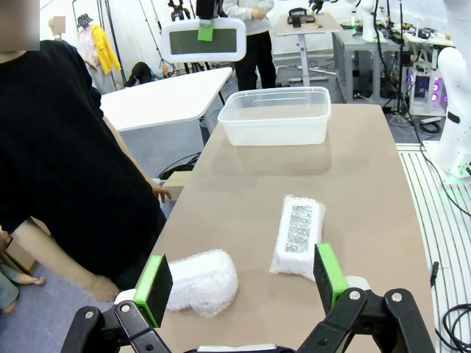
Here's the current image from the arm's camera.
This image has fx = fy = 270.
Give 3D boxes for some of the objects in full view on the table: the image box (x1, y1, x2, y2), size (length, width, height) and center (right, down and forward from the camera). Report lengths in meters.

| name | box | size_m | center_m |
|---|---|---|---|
| bubble wrapped package | [270, 195, 325, 280] | [0.154, 0.082, 0.057] | [0.125, 0.121, 0.500] |

